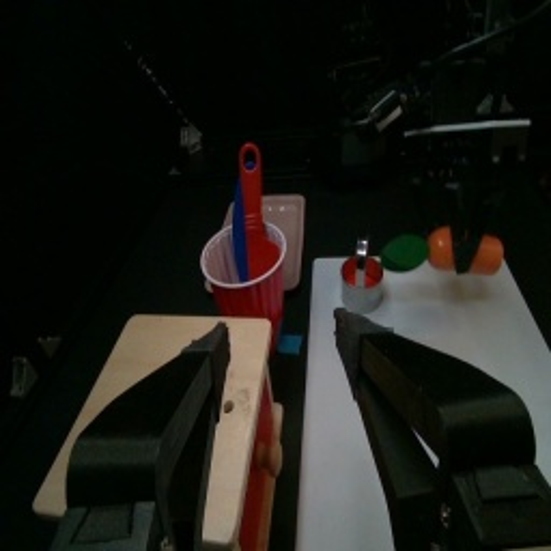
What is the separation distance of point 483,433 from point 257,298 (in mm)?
322

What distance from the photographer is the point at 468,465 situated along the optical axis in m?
0.071

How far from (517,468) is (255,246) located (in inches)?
14.05

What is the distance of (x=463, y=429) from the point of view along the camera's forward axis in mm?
72

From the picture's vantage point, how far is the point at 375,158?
69.3cm

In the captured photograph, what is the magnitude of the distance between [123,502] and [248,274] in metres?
0.344

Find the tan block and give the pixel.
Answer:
(143,364)

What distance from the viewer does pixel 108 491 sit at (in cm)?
6.9

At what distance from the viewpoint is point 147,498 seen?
69 mm

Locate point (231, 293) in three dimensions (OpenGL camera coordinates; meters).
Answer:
(-0.051, -0.013, -0.385)

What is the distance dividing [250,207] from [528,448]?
1.184 ft

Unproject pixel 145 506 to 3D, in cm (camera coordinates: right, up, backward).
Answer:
(-2.7, -3.5, -6.9)

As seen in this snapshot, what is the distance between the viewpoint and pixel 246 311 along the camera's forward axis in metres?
0.392

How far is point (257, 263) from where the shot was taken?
41.7 cm

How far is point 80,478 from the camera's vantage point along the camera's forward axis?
6.9 cm
